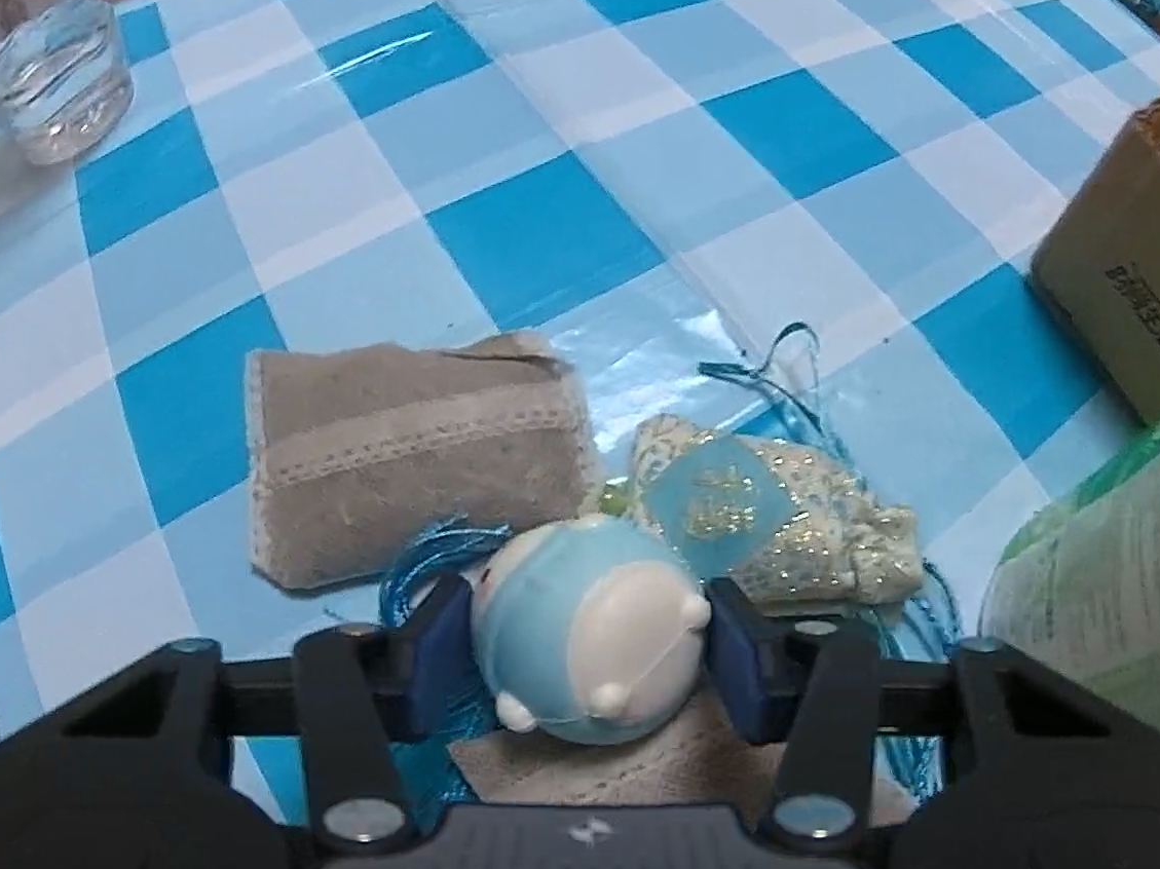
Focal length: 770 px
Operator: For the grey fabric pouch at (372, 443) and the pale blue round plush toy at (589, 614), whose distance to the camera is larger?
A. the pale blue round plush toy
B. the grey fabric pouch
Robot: B
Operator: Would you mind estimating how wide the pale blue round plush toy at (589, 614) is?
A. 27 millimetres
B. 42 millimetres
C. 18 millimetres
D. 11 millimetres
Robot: B
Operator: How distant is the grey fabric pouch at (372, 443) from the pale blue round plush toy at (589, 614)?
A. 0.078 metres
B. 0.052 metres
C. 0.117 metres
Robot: A
